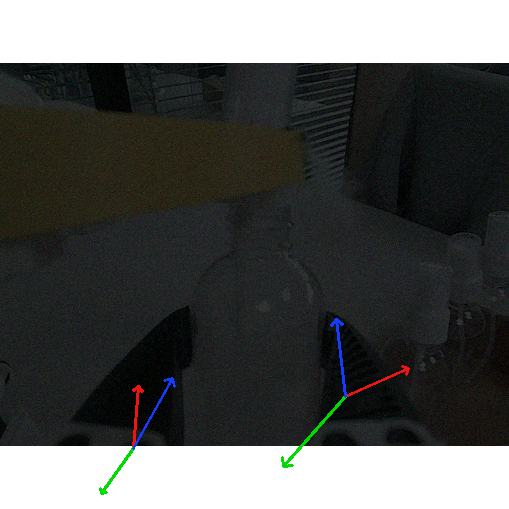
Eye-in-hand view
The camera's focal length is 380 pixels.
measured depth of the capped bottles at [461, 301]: 245 mm.
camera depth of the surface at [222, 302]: 117 mm.
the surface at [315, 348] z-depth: 122 mm.
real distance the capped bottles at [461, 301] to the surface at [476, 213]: 296 mm.
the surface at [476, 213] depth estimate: 486 mm.
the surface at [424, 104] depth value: 499 mm.
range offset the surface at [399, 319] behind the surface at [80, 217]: 322 mm.
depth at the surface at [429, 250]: 494 mm.
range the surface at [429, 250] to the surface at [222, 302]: 446 mm.
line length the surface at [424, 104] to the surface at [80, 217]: 534 mm.
